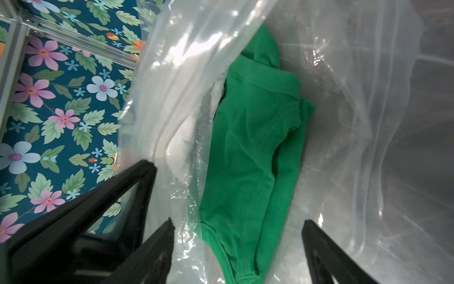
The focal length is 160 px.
Operator: In this picture, the green ribbed garment at (253, 147) is left of the gripper or right? Tell me briefly.
Robot: Should be right.
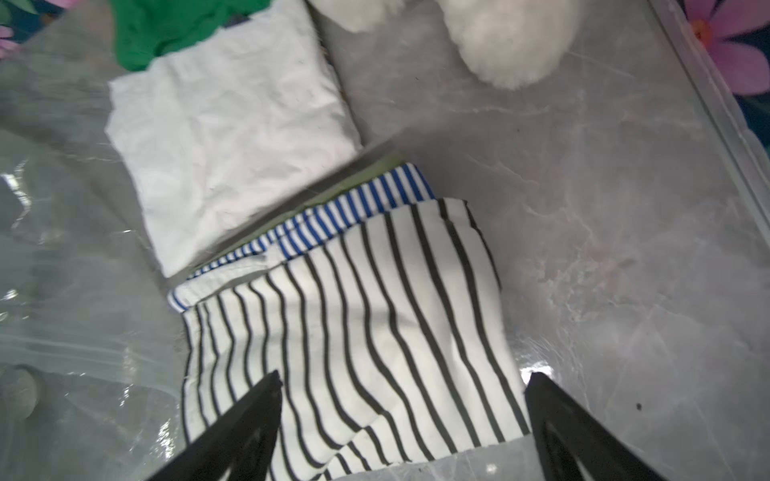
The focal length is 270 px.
Operator: In this picture, the blue-striped garment at (353, 209) is left of the gripper or right? Tell me briefly.
Robot: Should be left.
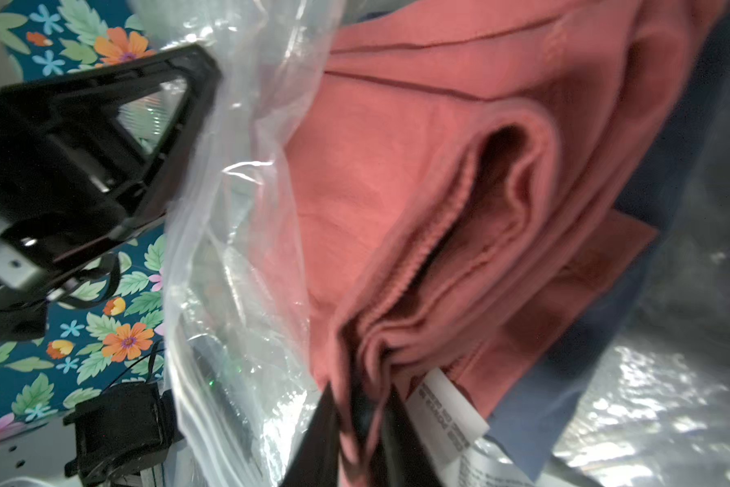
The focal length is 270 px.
Operator: In this picture, the dark navy cloth at (667, 169) is left of the gripper or right? Tell me briefly.
Robot: Should be right.
